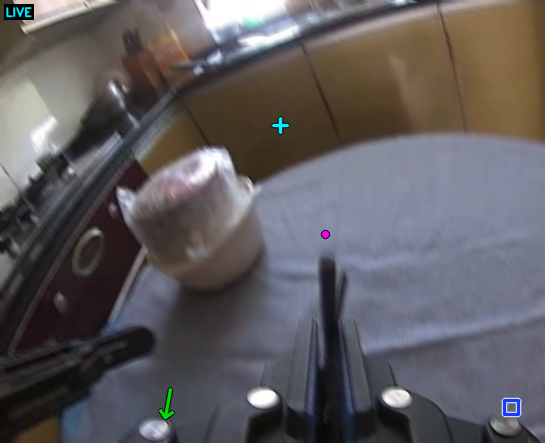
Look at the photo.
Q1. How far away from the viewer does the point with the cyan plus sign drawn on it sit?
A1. 112.3cm.

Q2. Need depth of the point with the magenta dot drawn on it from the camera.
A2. 48.4cm.

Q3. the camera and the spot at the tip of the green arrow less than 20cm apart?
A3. No.

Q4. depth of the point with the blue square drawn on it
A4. 21.1cm.

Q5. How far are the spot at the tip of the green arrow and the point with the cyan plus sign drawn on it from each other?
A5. 94.3cm.

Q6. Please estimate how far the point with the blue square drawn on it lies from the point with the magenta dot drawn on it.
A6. 32.8cm.

